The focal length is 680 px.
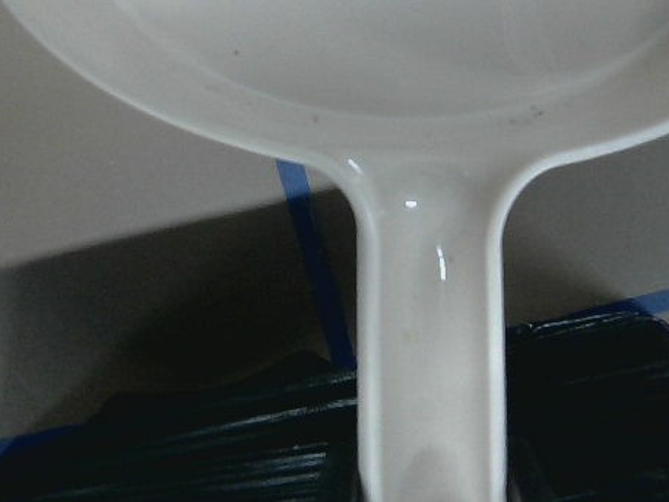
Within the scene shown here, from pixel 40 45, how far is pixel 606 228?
0.224 meters

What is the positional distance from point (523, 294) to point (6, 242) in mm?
207

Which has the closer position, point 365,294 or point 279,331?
point 365,294

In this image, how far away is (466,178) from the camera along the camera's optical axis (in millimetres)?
151

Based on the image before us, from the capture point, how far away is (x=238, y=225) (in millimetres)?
268

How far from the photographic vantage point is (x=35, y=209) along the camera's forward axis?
0.268 metres

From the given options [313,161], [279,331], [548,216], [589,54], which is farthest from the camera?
[279,331]

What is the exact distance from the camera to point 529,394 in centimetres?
23.3

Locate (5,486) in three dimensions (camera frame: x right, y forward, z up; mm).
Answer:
(-126, 269, -90)

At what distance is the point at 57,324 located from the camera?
0.285m

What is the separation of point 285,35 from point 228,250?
93 mm

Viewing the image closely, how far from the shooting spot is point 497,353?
14.6 centimetres

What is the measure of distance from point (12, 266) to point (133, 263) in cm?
4.8

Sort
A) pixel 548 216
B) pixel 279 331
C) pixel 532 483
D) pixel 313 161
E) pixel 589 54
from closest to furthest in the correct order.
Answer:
pixel 532 483 → pixel 313 161 → pixel 589 54 → pixel 548 216 → pixel 279 331

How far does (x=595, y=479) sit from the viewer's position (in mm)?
188

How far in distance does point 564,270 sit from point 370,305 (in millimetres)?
148

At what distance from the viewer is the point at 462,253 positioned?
0.149 m

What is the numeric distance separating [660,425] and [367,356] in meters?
0.108

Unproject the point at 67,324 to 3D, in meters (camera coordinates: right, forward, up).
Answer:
(-0.108, 0.285, -0.030)

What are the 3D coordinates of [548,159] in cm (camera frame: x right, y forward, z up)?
(5.1, 15.9, 2.2)

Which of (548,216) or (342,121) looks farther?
(548,216)

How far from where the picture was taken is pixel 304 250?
27.0cm

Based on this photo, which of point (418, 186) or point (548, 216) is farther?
point (548, 216)
